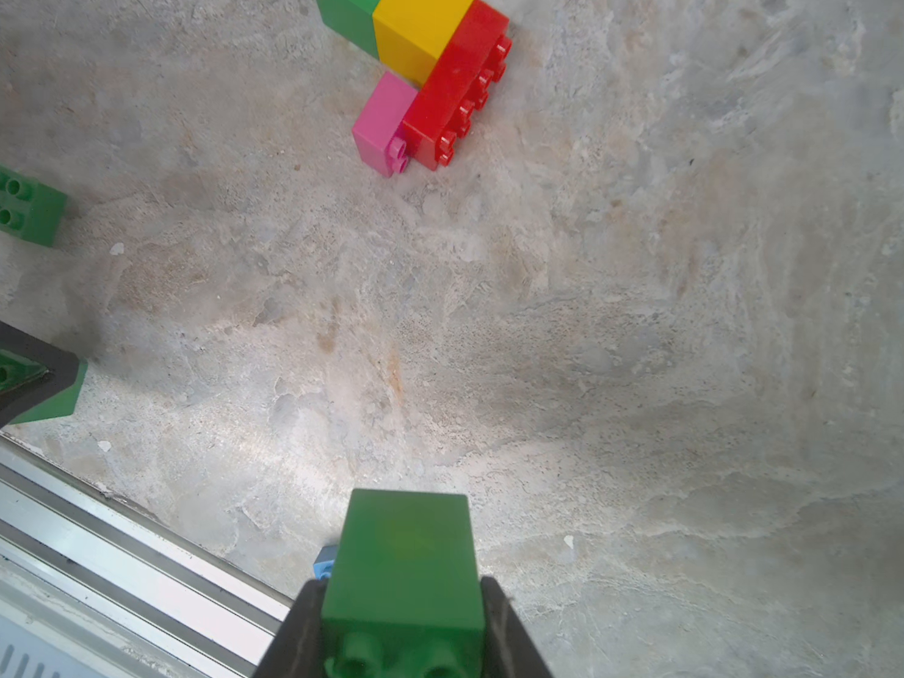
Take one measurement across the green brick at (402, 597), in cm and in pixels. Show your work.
Physical size: about 3.0 cm
Edge pixels: (325, 597), (481, 597)
Apparent size = 481 - 325 = 156 px
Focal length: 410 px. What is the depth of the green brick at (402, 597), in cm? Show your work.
Distance from the camera = focal length * physical size / apparent size = 410 * 3.0 / 156 = 7.9 cm
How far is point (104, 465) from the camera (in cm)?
25.2
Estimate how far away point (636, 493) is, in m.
0.225
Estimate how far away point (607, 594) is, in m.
0.227
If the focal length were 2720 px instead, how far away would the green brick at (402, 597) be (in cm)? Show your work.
Distance from the camera = focal length * physical size / apparent size = 2720 * 3.0 / 156 = 52.3 cm
